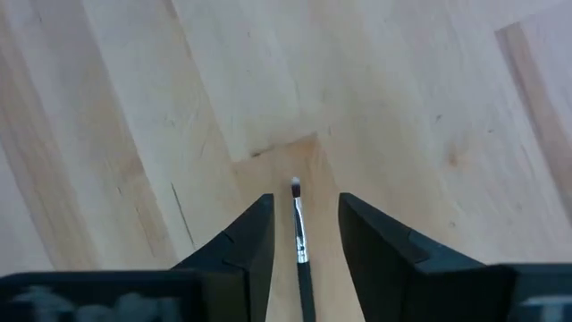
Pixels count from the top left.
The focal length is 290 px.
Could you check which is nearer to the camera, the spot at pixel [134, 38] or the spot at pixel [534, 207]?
The spot at pixel [534, 207].
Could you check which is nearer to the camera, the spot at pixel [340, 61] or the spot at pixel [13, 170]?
The spot at pixel [340, 61].
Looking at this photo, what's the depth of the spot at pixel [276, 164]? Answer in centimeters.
Approximately 13.9 centimetres.
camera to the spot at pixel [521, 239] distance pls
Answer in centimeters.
Approximately 12.4 centimetres.
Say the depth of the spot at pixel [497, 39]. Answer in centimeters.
Approximately 12.2 centimetres.
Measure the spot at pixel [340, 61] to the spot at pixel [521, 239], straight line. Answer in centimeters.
Approximately 11.1 centimetres.
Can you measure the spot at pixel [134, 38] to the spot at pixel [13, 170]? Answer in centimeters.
Approximately 10.2 centimetres.
